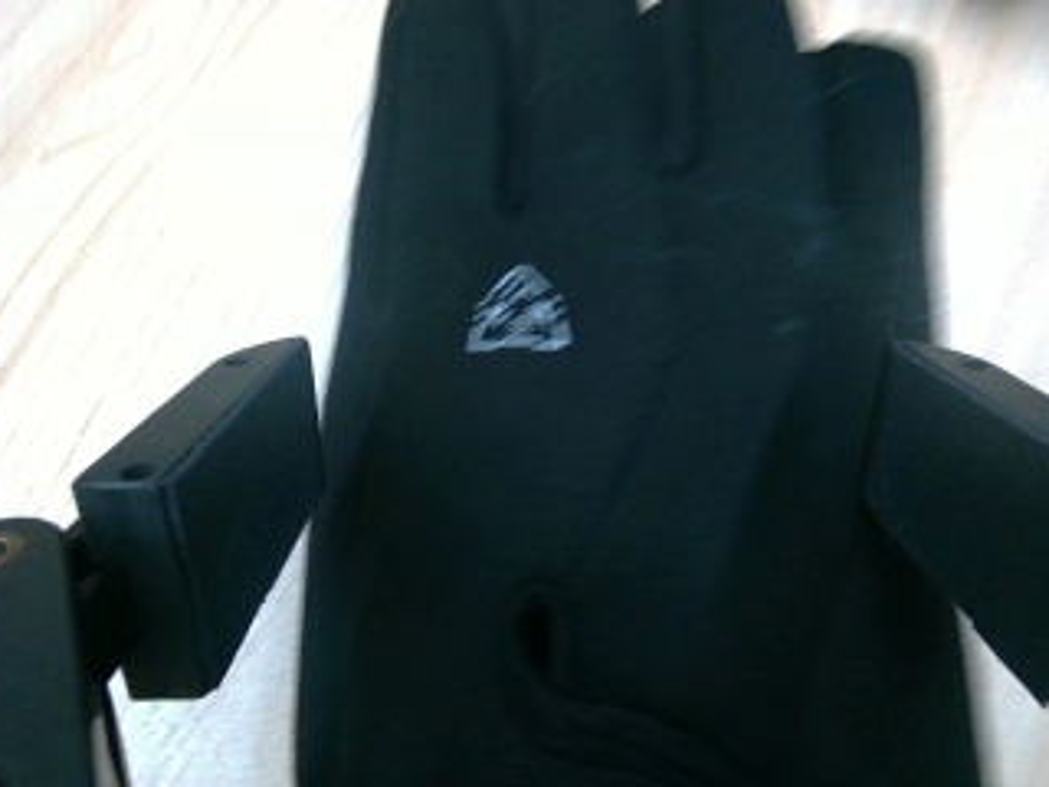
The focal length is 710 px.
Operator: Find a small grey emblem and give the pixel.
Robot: (516,309)
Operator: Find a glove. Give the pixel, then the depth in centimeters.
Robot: (637,408), 13.0 cm
